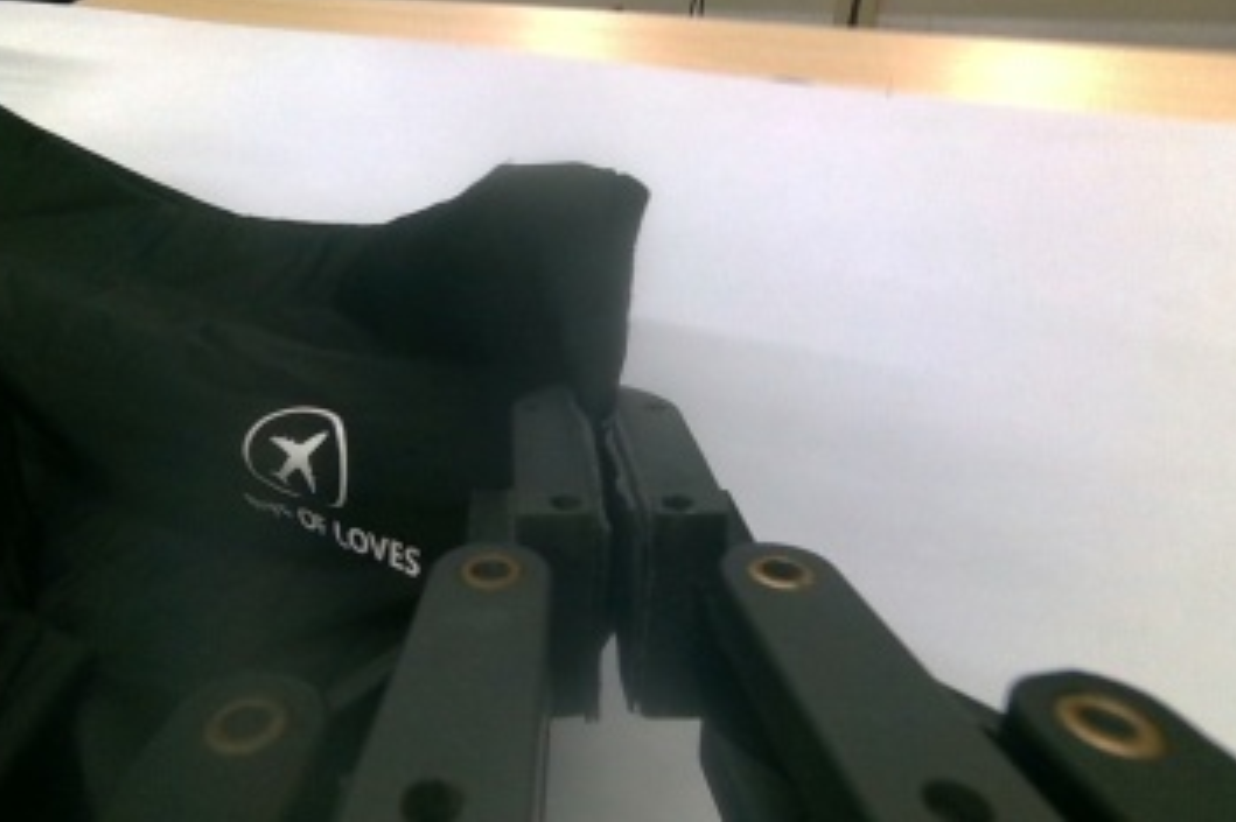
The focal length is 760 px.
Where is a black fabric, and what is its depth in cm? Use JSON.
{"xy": [82, 351], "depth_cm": 18.4}
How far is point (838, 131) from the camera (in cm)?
27.7
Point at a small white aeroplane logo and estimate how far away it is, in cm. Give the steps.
Pixel: (295, 438)
Opposite edges: (294, 411), (294, 494)
Size in the image = 494 − 411 = 83 px
Physical size ≈ 1.8 cm
Depth = focal length × physical size / size in the image = 760 × 1.8 / 83 = 16.5 cm
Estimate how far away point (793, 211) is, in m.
0.249
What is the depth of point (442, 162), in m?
0.299
